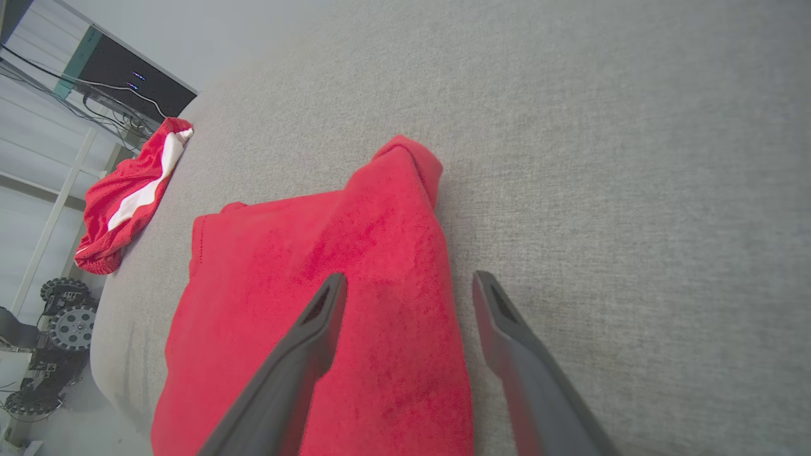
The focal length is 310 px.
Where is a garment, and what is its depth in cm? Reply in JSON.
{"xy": [122, 197], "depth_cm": 42.1}
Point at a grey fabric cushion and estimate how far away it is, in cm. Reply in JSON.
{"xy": [609, 114], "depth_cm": 12.8}
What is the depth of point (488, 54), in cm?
17.6
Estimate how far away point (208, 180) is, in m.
0.327
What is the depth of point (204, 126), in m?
0.406
